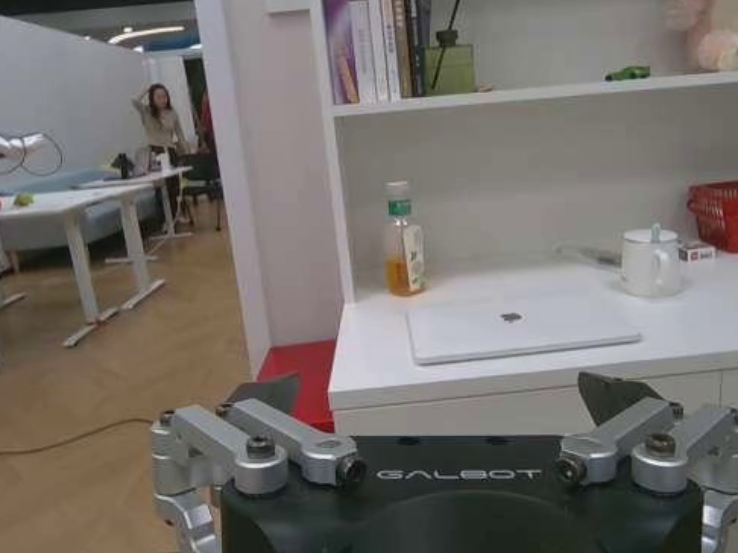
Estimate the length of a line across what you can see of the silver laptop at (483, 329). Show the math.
Physical span ≈ 31.1 cm
Opposite edges: (410, 337), (620, 316)
Span in pixels = √((620 − 410)² + (337 − 316)²) = 211 px
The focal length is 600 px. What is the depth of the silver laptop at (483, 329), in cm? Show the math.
Distance from the camera = focal length × physical span ÷ span in pixels = 600 × 31.1 ÷ 211 = 88.4 cm
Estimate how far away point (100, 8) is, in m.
6.212
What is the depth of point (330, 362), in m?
1.205
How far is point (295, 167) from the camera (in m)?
1.244
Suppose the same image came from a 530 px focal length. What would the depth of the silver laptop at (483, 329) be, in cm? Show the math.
Distance from the camera = focal length × physical span ÷ span in pixels = 530 × 31.1 ÷ 211 = 78.1 cm
